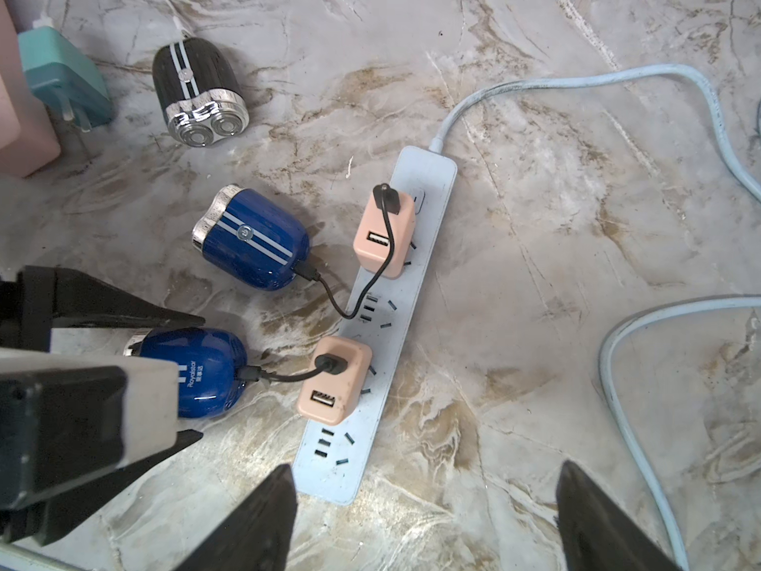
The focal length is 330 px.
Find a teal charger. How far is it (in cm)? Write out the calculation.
Pixel: (66, 80)
Edge pixels: (43, 102), (84, 55)
Size in pixels = sqrt((84 - 43)**2 + (102 - 55)**2) = 62 px
Actual size ~ 4.4 cm
Distance from the camera = focal length * actual size / size in pixels = 330 * 4.4 / 62 = 23.4 cm
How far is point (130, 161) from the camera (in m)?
0.260
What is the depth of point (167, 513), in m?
0.225
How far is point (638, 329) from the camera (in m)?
0.254
